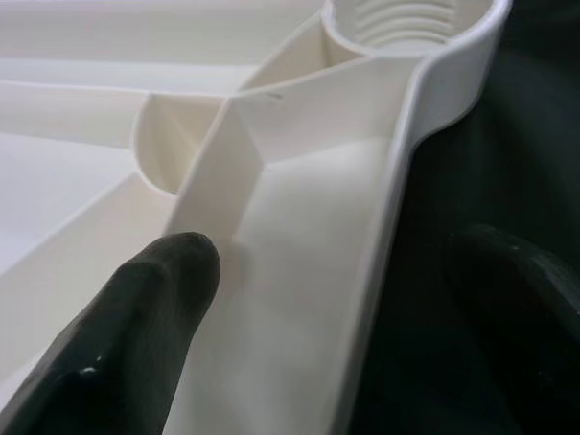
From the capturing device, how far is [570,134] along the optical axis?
13.2cm

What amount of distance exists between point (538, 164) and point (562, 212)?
0.019 meters

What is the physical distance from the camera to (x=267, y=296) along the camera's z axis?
11.4cm

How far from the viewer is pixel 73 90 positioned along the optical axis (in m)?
0.158

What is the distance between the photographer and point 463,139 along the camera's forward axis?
0.140 meters

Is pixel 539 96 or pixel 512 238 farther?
pixel 539 96

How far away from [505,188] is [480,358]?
6.4 cm

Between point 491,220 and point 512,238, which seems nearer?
point 512,238

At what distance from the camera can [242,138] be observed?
0.137 m

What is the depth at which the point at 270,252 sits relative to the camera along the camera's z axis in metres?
0.125

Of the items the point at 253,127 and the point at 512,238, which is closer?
the point at 512,238

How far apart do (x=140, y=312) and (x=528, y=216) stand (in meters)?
0.113

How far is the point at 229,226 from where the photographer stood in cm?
13.2

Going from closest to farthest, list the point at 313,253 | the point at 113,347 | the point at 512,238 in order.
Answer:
the point at 113,347
the point at 512,238
the point at 313,253

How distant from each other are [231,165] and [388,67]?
0.059 meters

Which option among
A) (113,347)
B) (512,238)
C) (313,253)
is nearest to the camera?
(113,347)

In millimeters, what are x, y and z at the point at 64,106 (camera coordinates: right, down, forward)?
(-94, -46, 165)

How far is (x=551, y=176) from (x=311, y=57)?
93mm

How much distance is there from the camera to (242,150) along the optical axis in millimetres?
138

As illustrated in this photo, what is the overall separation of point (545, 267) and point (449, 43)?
0.073 m

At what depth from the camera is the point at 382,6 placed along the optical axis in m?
0.148

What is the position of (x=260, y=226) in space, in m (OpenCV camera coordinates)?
(-0.010, 0.003, 0.132)

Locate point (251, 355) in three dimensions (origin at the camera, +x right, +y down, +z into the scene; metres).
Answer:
(-0.010, 0.036, 0.101)
